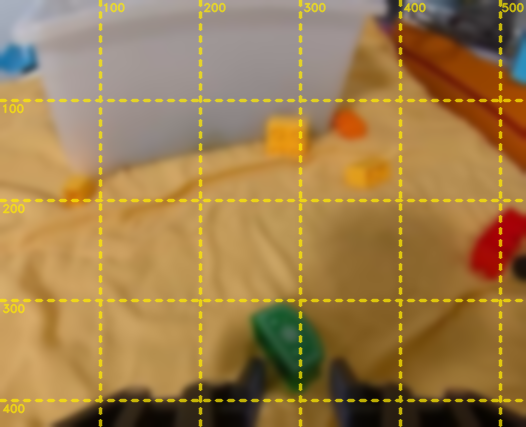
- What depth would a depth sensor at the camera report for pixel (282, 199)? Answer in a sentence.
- It's roughly 0.254 meters from the lens.
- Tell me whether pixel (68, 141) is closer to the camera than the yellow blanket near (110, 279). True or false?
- False.
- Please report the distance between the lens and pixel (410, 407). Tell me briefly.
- 0.076 meters.
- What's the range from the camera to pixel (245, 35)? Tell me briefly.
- Close to 0.237 meters.
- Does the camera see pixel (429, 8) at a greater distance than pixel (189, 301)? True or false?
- True.
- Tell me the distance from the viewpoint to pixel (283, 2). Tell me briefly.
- 0.214 meters from the camera.
